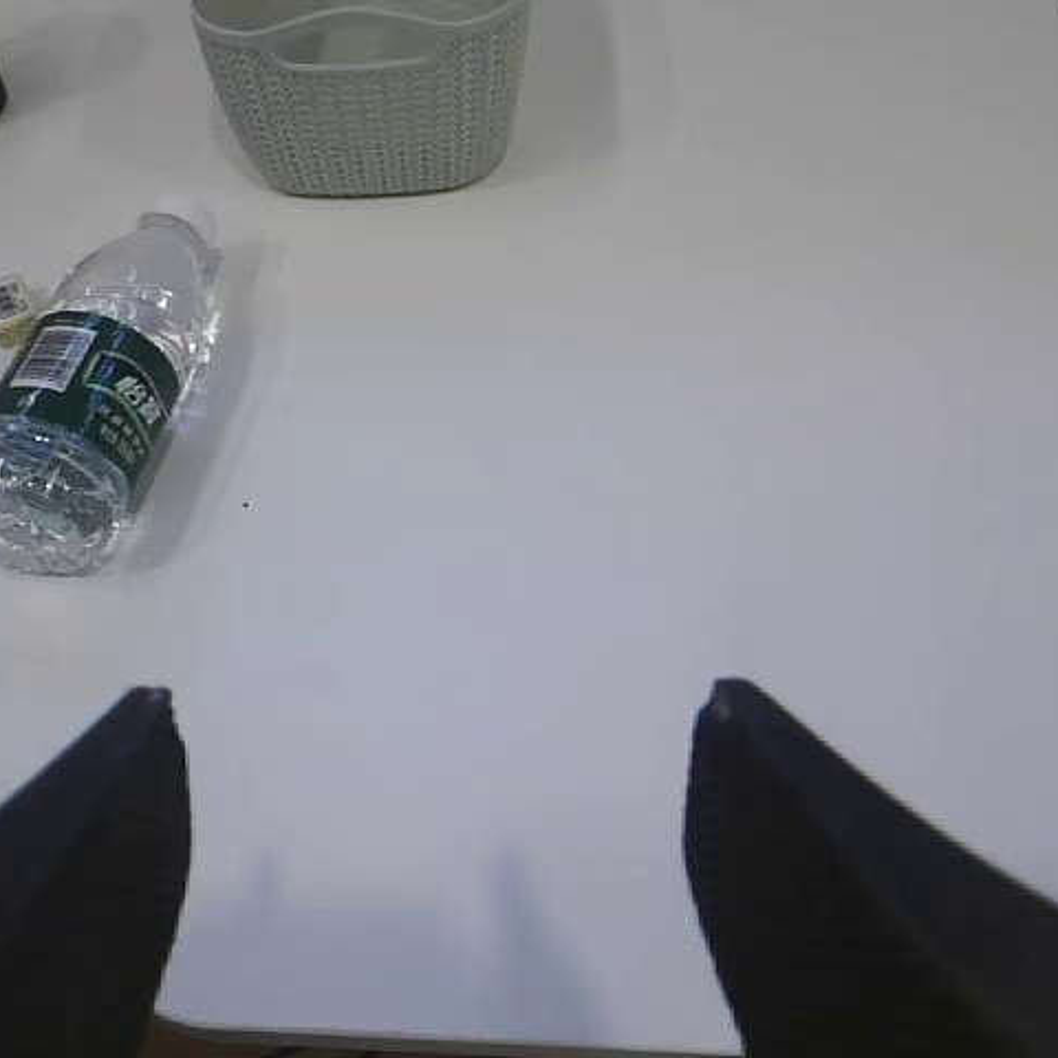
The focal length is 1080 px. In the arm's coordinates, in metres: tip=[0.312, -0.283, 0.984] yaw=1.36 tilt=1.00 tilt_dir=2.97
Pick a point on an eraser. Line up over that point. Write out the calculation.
Eraser: pixel (5, 300)
Spot straight below the gripper: (471, 1001)
Error right in the picture ≈ -0.197 m
Error up in the picture ≈ 0.292 m
Picture right, in the arm's axes = (cos(yaw), sin(yaw)) = (cos(1.36), sin(1.36)) = (0.209, 0.978)
Picture up, in the arm's axes = (-sin(yaw), cos(yaw)) = (-0.978, 0.209)
Move = error right × picture right + error up × picture up = -0.197 × (0.209, 0.978) + 0.292 × (-0.978, 0.209) = (-0.327, -0.132) m
Goal = tip + move = (0.312, -0.283) + (-0.327, -0.132) = (-0.015, -0.415) m
Distance to move = √((-0.327)² + (-0.132)²) = 0.353 m
Lined up before moving (within 0.02 m)? 0.353 ≥ 0.02, so no
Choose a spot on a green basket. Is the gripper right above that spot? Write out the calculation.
Green basket: pixel (358, 89)
Spot straight below the gripper: (471, 1001)
Error right in the picture ≈ -0.036 m
Error up in the picture ≈ 0.358 m
Picture right, in the arm's axes = (cos(yaw), sin(yaw)) = (cos(1.36), sin(1.36)) = (0.209, 0.978)
Picture up, in the arm's axes = (-sin(yaw), cos(yaw)) = (-0.978, 0.209)
Move = error right × picture right + error up × picture up = -0.036 × (0.209, 0.978) + 0.358 × (-0.978, 0.209) = (-0.358, 0.040) m
Goal = tip + move = (0.312, -0.283) + (-0.358, 0.040) = (-0.046, -0.243) m
Distance to move = √((-0.358)² + 0.040²) = 0.360 m
Lined up (within 0.02 m)? 0.360 ≥ 0.02, so no
